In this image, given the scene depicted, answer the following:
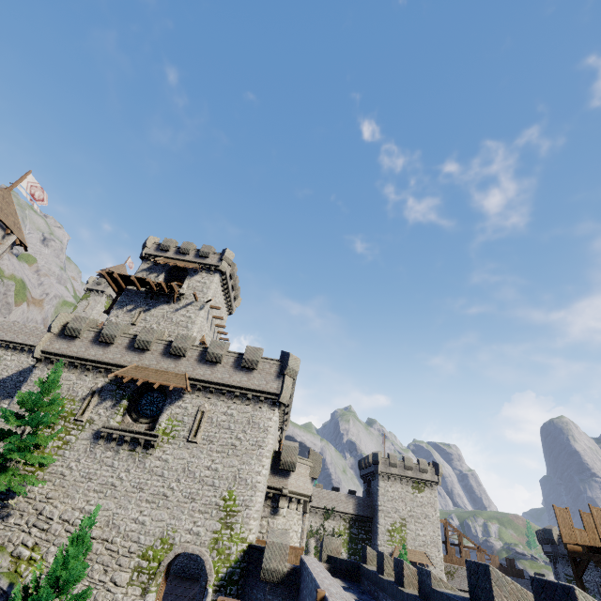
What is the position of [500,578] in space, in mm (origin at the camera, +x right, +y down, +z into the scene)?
(5639, 7869, 8492)

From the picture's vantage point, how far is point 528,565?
75500 mm

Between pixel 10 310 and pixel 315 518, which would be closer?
pixel 315 518

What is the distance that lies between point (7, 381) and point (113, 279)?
1786cm

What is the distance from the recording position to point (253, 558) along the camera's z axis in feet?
59.3

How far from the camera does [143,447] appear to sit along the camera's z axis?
2117 cm

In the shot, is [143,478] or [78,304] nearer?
[143,478]

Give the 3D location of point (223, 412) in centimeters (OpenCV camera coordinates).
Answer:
(-590, 855, 2289)

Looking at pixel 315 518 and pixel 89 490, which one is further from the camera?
pixel 315 518

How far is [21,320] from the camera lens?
7975 centimetres

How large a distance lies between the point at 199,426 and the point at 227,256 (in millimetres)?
21945

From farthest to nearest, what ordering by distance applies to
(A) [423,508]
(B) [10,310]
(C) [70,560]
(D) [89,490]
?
(B) [10,310] > (A) [423,508] > (D) [89,490] > (C) [70,560]

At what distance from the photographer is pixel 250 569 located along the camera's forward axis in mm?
17812

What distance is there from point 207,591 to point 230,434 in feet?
27.5

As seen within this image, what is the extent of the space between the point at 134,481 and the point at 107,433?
3956mm

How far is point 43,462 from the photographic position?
1780 cm

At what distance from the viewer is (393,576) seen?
15945mm

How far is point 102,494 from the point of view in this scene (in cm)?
1948

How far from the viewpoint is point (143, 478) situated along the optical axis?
20141 millimetres

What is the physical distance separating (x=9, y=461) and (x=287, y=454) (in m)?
18.1

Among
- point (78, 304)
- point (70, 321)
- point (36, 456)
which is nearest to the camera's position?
point (36, 456)

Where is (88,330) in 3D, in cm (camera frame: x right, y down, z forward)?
(-1793, 250, 2544)

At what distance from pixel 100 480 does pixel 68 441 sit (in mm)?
3787
